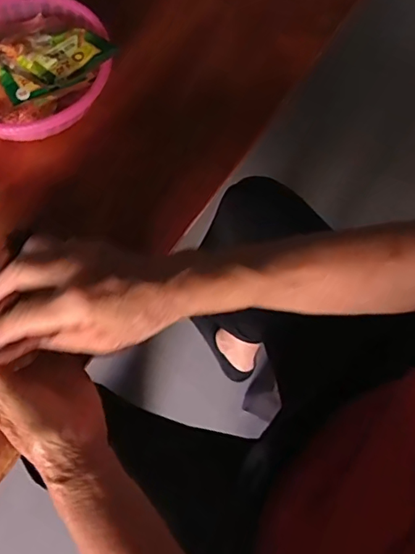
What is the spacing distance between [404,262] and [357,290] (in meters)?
0.04

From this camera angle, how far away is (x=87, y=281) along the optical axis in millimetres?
322

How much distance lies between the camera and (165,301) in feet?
1.10

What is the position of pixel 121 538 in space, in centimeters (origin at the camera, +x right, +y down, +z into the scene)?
(-5.6, 15.8, 32.9)

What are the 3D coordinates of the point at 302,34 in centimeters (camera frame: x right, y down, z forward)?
(10.3, -26.8, 53.8)

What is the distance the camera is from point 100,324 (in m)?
0.33

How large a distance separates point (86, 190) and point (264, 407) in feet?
1.66

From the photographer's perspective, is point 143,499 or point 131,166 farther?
point 131,166

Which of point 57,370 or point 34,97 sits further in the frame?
point 34,97

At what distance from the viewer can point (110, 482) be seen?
0.34 meters

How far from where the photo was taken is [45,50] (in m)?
0.43

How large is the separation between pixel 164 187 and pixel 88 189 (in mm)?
72

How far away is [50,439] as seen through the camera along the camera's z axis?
1.089ft

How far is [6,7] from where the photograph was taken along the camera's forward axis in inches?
18.11

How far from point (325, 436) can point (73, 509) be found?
0.22 meters

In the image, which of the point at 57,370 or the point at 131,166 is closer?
the point at 57,370

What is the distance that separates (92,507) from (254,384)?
584 millimetres

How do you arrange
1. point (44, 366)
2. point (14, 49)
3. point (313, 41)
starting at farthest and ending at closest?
point (313, 41) > point (14, 49) > point (44, 366)

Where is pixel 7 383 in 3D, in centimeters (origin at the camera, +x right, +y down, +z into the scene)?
(-14.1, 7.3, 34.6)

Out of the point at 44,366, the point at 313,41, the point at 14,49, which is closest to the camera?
the point at 44,366

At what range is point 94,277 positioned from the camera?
323 millimetres

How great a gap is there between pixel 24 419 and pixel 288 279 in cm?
19.9

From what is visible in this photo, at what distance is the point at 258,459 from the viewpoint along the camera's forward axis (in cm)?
46.4
